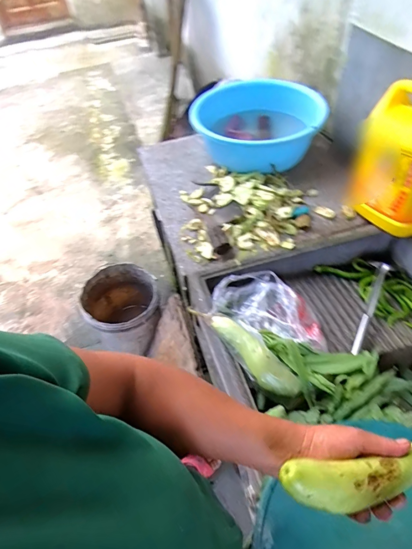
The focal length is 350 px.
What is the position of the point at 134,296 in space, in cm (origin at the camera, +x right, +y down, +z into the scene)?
(-33.1, 10.0, 159.6)

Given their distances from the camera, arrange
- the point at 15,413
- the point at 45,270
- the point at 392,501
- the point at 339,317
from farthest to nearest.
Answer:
1. the point at 45,270
2. the point at 339,317
3. the point at 392,501
4. the point at 15,413

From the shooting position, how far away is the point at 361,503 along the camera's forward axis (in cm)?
32.0

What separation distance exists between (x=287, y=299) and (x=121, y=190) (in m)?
1.871

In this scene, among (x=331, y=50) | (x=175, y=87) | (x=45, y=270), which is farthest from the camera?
(x=175, y=87)

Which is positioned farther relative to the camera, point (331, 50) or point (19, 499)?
point (331, 50)

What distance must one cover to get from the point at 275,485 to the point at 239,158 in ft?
2.632

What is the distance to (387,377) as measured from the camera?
2.027ft

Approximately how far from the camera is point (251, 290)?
29.48 inches

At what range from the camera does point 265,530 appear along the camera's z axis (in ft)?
1.460

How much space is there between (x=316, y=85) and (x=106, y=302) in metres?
1.181

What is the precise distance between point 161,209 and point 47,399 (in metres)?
0.853

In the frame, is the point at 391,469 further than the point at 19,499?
Yes

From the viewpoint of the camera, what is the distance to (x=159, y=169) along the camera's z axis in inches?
43.50

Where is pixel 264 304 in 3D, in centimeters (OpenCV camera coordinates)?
(12.6, 6.4, 74.2)

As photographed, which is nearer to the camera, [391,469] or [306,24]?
[391,469]

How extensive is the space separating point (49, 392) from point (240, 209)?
2.460 ft

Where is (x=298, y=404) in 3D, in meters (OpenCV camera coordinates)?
(0.162, 0.228, 0.605)

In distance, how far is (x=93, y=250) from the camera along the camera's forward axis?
200.4cm

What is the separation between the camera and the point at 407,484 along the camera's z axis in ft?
1.130

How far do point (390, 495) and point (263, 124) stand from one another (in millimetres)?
1097

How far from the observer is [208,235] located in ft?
2.871

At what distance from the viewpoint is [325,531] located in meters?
0.440
